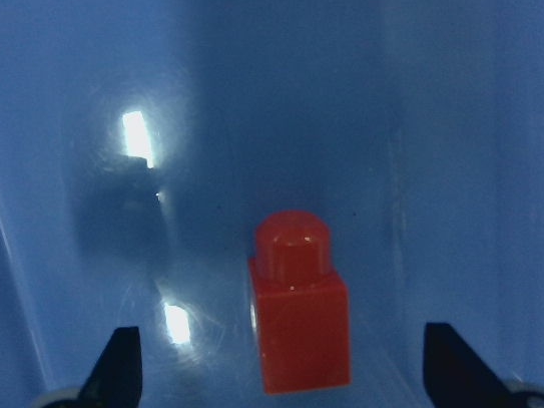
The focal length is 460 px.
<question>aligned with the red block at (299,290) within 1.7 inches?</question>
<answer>Yes.</answer>
